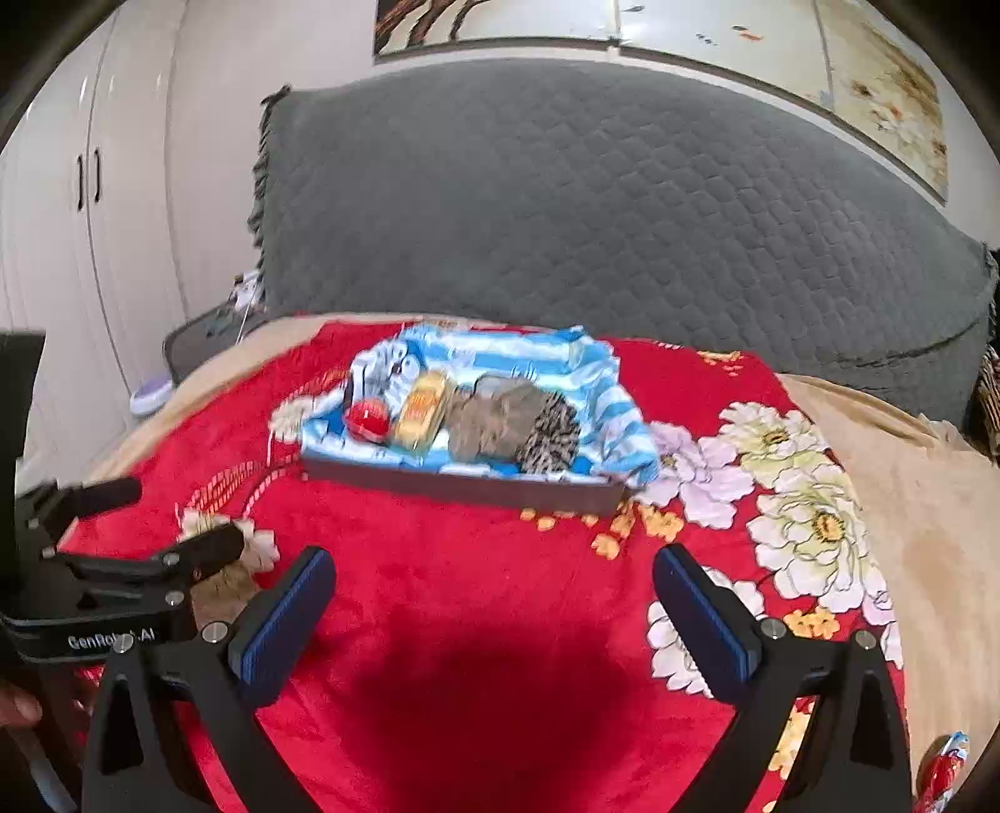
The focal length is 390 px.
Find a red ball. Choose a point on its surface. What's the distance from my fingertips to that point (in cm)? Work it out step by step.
Where the fingertips would meet: pixel (501, 542), depth ≈ 12.9 cm
Red ball: pixel (368, 418), depth ≈ 37.8 cm
Forward = object depth - fingertip depth = 37.8 - 12.9 = 24.9 cm
Right of the fingertips ≈ -13.4 cm
Down from the fingertips ≈ -5.5 cm
Distance = √(forward² + right² + down²) = √(24.9² + (-13.4)² + (-5.5)²) = 28.8 cm
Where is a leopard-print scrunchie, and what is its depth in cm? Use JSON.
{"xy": [553, 438], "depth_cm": 34.6}
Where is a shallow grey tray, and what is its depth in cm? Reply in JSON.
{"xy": [462, 484], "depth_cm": 32.3}
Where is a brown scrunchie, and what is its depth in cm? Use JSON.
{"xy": [490, 419], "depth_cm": 33.6}
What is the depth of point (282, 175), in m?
0.63
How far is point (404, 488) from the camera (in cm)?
33.5
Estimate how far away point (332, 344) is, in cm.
59.9
